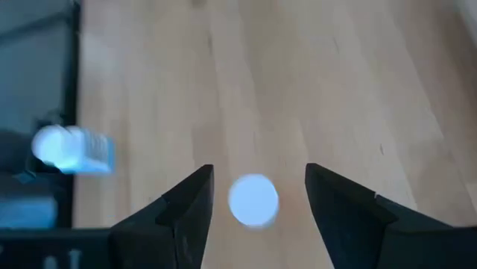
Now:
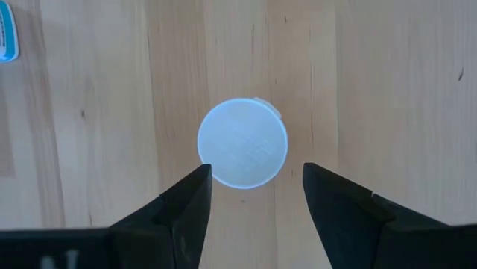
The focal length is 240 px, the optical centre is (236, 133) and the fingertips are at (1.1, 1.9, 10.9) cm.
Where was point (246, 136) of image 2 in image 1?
[254, 197]
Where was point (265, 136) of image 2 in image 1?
[264, 196]
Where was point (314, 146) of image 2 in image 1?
[296, 205]
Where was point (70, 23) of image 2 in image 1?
[146, 144]
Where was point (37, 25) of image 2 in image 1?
[127, 150]
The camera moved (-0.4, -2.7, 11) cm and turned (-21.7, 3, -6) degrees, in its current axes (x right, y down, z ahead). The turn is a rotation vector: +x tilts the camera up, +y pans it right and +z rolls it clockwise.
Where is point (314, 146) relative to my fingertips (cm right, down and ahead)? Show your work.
Match in image 1: (296, 205)
Lens distortion: small
Corrected for the turn = (296, 205) rotated by (21.7, -3, 6) degrees = (278, 117)
Disparity in x = 278 − 314 = -36 px
Pixels from centre = 278 − 236 = 42 px
Depth = (focal length × move right − pixels from centre × move ahead) ÷ disparity = (240 × (-0.4) − 42 × 11) ÷ (-36) = (-96 − 462) ÷ (-36) = -558 ÷ (-36) = 15.5 cm
Right of the camera = (x − centre x) × depth ÷ focal length = (314 − 236) × 15.5 ÷ 240 = 5.0 cm
Down from the camera = (y − centre y) × depth ÷ focal length = (146 − 133) × 15.5 ÷ 240 = 0.8 cm
Offset = (right, down, depth) − fingertips = (5.0, 0.8, 15.5) − (1.1, 1.9, 10.9) = (3.9, -1.1, 4.6) cm
Between the fingers? no
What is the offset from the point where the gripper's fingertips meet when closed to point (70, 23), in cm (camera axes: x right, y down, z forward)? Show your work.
Match in image 1: (146, 144)
Lens distortion: small
Corrected for the turn = (146, 144) rotated by (21.7, -3, 6) degrees = (129, 38)
Disparity in x = 129 − 70 = 59 px
Pixels from centre = 129 − 236 = -107 px
Depth = (focal length × move right − pixels from centre × move ahead) ÷ disparity = (240 × (-0.4) − (-107) × 11) ÷ 59 = (-96 − (-1177)) ÷ 59 = 1081 ÷ 59 = 18.3 cm
Right of the camera ≈ -12.8 cm
Down from the camera ≈ -8.5 cm
Offset = (right, down, depth) − fingertips = (-12.8, -8.5, 18.3) − (1.1, 1.9, 10.9) = (-13.9, -10.4, 7.4) cm
Between the fingers? no
